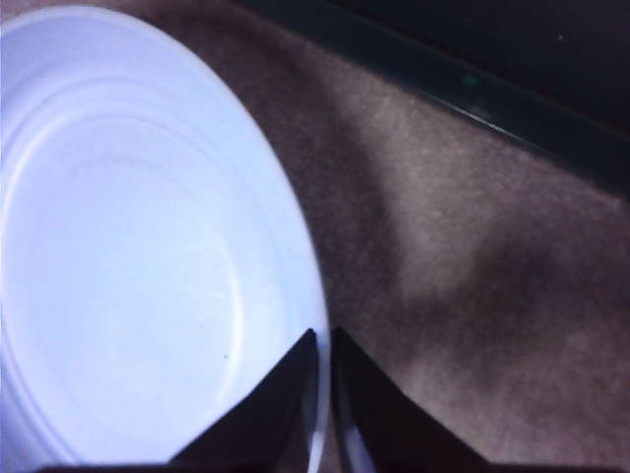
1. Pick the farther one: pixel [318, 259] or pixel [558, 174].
pixel [318, 259]
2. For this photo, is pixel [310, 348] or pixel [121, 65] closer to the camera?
pixel [310, 348]
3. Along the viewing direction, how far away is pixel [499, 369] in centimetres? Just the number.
11.2
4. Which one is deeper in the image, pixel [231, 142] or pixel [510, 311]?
pixel [231, 142]
